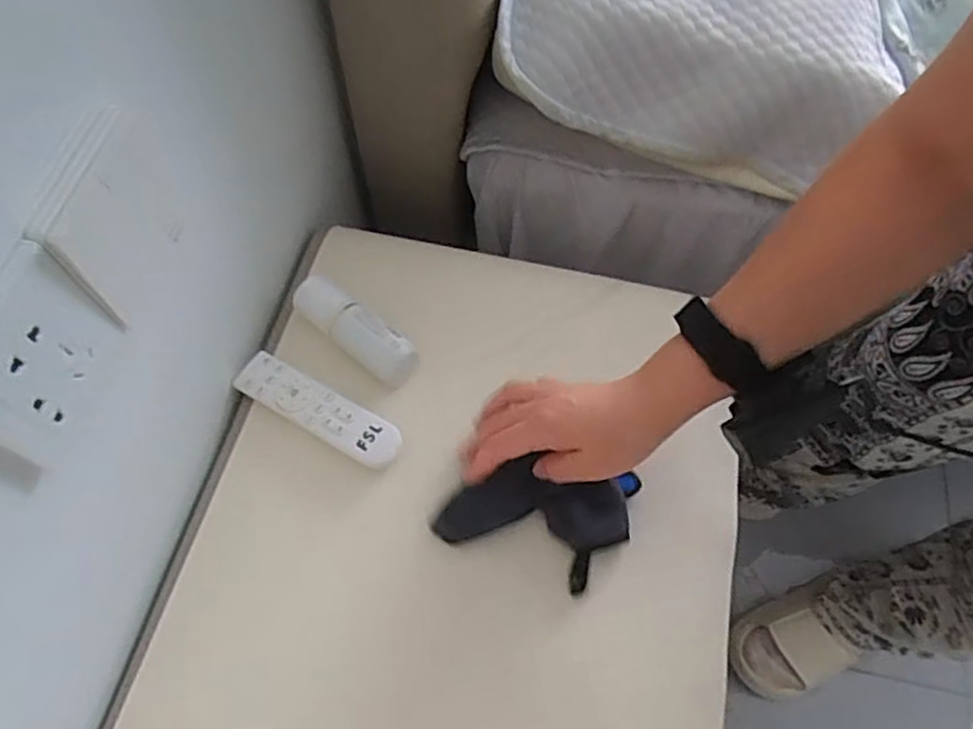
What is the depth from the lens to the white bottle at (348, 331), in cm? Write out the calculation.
Edges: (298, 285), (411, 373)
True size across the line of sight ~ 12.0 cm
Apparent size = sqrt((411 - 298)**2 + (373 - 285)**2) = 143 px
Focal length ~ 670 px
Distance = focal length * true size / apparent size = 670 * 12.0 / 143 = 56.2 cm
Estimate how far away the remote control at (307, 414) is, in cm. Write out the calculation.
Edges: (244, 367), (396, 457)
True size across the line of sight ~ 14.4 cm
Apparent size = sqrt((396 - 244)**2 + (457 - 367)**2) = 177 px
Distance = focal length * true size / apparent size = 670 * 14.4 / 177 = 54.5 cm
